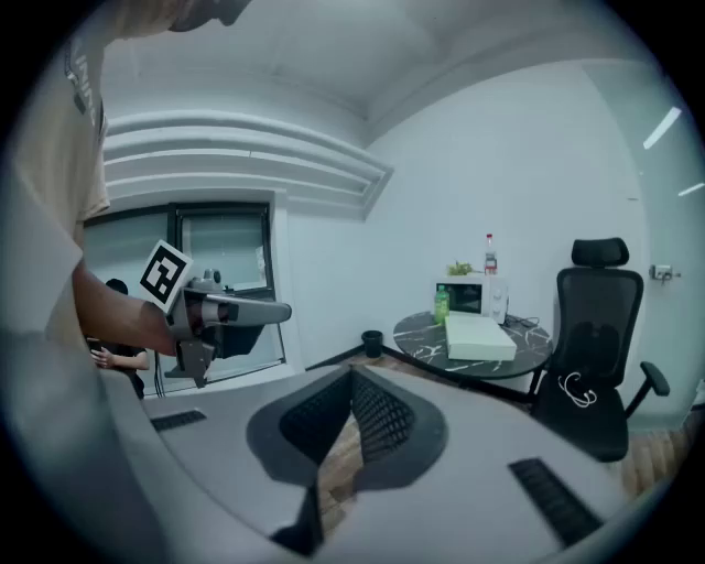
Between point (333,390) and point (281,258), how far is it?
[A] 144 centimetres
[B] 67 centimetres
[A]
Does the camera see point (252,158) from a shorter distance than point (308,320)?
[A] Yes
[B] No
[A]
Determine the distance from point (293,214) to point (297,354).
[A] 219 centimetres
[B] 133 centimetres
[B]
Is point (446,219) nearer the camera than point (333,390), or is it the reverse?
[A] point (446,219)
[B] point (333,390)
[B]
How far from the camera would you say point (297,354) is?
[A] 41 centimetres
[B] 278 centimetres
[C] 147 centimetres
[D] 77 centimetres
[C]
